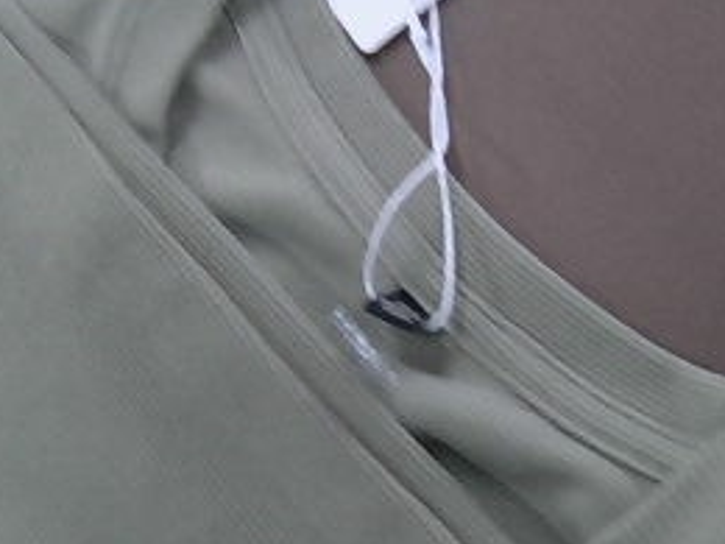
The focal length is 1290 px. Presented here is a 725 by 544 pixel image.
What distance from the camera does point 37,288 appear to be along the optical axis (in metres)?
0.329

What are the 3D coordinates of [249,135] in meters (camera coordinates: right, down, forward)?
(-0.028, -0.034, 0.324)

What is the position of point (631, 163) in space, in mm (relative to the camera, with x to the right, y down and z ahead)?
(60, -24, 292)

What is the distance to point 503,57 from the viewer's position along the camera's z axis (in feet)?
1.002

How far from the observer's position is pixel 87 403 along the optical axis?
1.049 feet

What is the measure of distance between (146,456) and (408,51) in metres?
0.116

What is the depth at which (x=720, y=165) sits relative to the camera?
11.22 inches

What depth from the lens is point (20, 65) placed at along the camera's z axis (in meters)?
0.340

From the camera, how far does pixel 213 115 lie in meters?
0.328

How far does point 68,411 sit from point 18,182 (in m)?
0.062

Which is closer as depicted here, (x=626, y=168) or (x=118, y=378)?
(x=626, y=168)

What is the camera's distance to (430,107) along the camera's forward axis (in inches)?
12.17

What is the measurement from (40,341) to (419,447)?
0.103 metres

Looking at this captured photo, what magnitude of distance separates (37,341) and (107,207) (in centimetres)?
3.9

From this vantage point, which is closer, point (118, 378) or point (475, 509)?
point (475, 509)

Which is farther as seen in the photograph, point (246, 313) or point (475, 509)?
point (246, 313)

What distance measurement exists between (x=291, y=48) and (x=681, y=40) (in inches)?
3.69

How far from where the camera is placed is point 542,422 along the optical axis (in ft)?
0.938

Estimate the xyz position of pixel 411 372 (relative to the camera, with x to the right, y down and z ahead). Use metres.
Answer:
(0.011, 0.023, 0.297)

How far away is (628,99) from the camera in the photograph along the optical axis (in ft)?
0.965
